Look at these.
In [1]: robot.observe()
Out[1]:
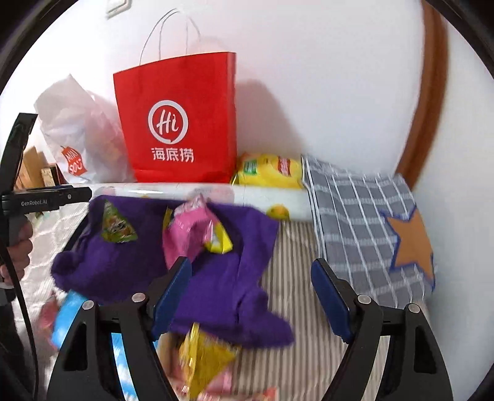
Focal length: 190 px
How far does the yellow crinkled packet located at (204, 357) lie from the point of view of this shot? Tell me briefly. The depth is 12 centimeters.
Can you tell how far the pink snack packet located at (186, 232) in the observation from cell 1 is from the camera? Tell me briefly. That's 23 centimeters.
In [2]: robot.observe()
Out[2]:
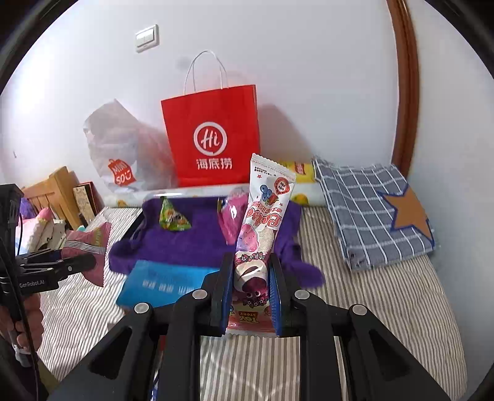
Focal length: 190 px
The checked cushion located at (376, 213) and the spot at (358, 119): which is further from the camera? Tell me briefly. I'd go with the spot at (358, 119).
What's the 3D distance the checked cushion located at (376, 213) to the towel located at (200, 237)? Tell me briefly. Roughly 37 centimeters in a straight line.
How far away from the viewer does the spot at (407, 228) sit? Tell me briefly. Around 30 centimeters.
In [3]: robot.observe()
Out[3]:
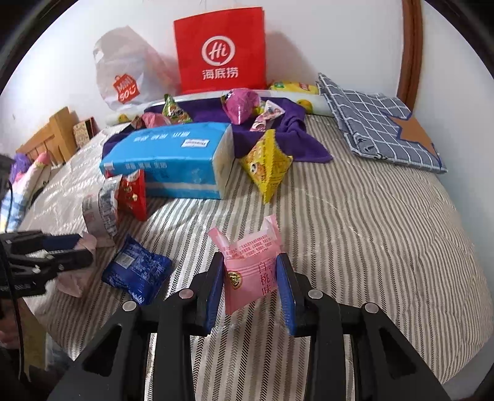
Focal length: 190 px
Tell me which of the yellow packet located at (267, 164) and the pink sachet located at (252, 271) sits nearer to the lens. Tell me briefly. I'd say the pink sachet.
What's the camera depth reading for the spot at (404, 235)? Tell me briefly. Roughly 16 centimeters.
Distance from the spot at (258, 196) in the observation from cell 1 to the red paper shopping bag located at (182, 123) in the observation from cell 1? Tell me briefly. About 18 centimeters apart.
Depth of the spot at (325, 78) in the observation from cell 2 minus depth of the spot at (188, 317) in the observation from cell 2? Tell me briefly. by 34 centimeters
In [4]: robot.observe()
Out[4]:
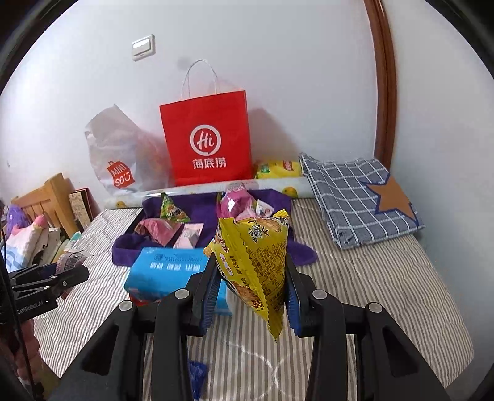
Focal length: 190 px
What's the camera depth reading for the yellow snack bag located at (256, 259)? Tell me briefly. Around 8 centimeters.
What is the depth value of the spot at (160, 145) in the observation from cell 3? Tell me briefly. 18 centimeters.
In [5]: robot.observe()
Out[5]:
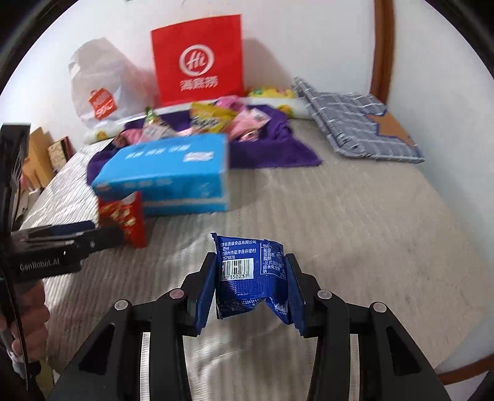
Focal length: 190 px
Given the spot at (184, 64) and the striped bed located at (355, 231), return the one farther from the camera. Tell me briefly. Probably the spot at (184, 64).
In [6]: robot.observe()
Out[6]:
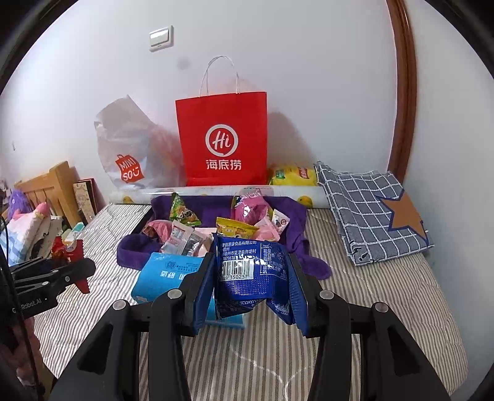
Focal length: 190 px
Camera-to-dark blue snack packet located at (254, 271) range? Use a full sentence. The dark blue snack packet located at (254, 271) sits about 10 centimeters away.
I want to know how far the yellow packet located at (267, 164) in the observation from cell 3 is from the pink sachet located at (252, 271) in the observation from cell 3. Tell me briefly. About 11 centimeters.
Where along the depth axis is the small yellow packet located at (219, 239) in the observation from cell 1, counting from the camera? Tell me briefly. About 25 centimeters from the camera.
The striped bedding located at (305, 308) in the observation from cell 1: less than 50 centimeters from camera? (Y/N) Y
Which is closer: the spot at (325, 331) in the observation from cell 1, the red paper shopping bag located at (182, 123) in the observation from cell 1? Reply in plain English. Going with the spot at (325, 331) in the observation from cell 1.
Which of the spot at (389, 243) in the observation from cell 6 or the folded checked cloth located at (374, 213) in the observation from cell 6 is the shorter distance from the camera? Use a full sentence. That would be the spot at (389, 243) in the observation from cell 6.
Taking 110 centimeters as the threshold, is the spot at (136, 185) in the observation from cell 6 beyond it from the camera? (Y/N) N
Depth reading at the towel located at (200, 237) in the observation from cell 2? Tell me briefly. About 37 centimeters.
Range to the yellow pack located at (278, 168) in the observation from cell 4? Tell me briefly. Maybe 53 centimeters.
